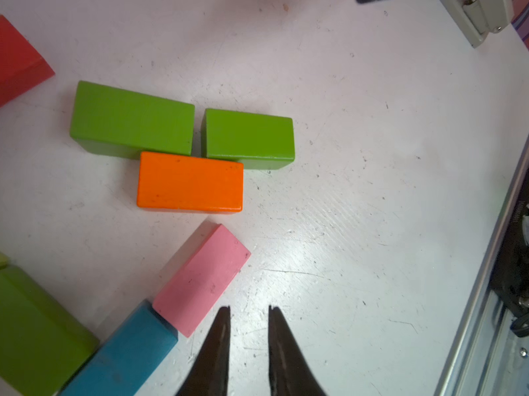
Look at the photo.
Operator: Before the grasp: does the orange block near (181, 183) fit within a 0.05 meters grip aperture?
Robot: yes
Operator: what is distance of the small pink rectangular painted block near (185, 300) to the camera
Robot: approximately 13.2 centimeters
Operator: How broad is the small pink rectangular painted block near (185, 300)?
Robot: approximately 2.9 centimeters
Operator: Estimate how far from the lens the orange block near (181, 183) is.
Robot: approximately 12.6 centimeters
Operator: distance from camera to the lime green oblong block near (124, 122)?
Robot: approximately 11.9 centimeters
